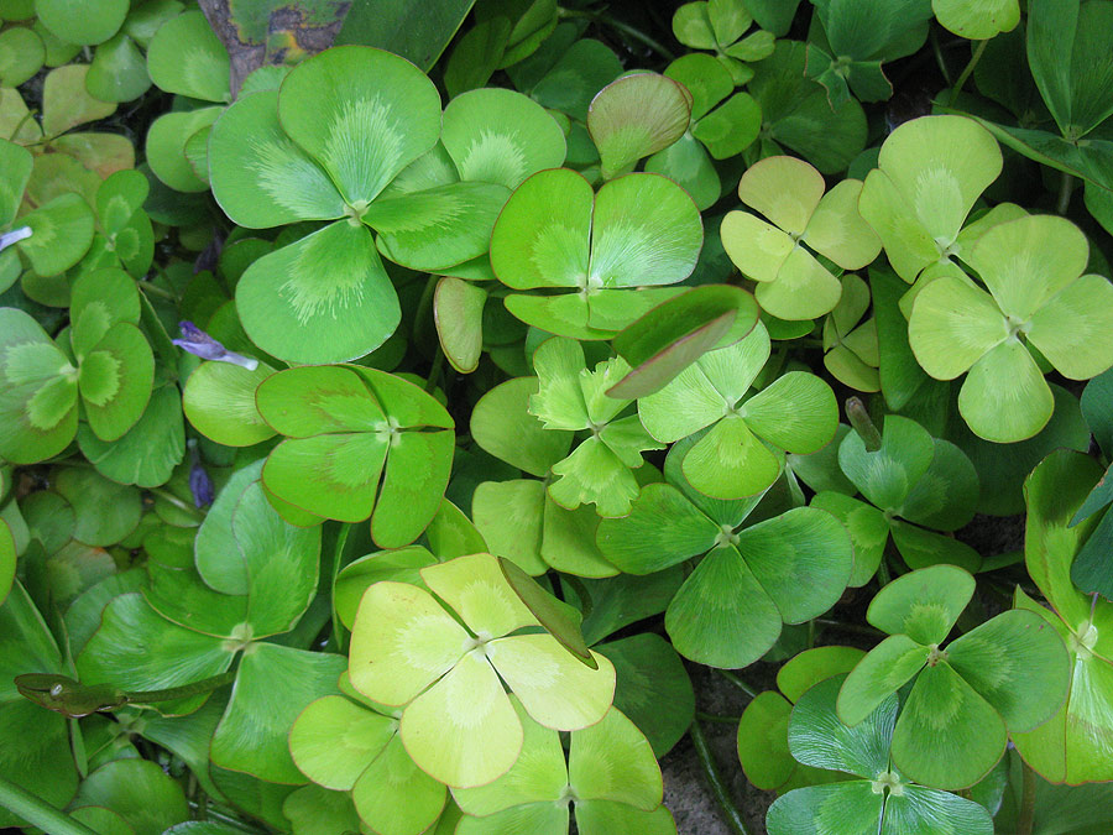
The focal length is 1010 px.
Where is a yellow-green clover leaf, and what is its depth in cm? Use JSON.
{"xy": [468, 671], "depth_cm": 17.2}
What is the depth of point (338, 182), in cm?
18.4
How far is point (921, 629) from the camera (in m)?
0.170
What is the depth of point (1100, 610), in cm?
17.0
